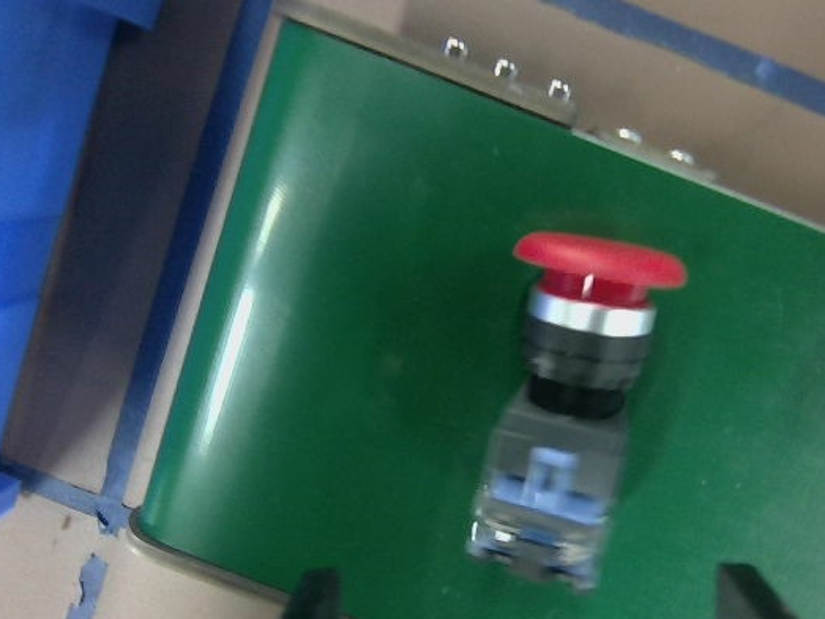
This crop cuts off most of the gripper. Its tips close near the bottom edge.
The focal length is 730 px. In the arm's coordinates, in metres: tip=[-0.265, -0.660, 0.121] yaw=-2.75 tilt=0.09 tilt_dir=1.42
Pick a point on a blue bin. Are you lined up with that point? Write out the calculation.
Blue bin: at (40, 11)
Spot straight below the gripper: (518, 505)
Offset right in the picture: about -0.132 m
Offset up in the picture: about 0.138 m
Picture right, in the arm's axes = (cos(yaw), sin(yaw)) = (cos(-2.75), sin(-2.75)) = (-0.924, -0.382)
Picture up, in the arm's axes = (-sin(yaw), cos(yaw)) = (0.382, -0.924)
Move = offset right * picture right + offset up * picture up = -0.132 * (-0.924, -0.382) + 0.138 * (0.382, -0.924) = (0.175, -0.077) m
Goal = tip + move = (-0.265, -0.660) + (0.175, -0.077) = (-0.090, -0.737) m
Distance to move = sqrt(0.175^2 + (-0.077)^2) = 0.191 m
Lined up (within 0.02 m)? 0.191 >= 0.02, so no
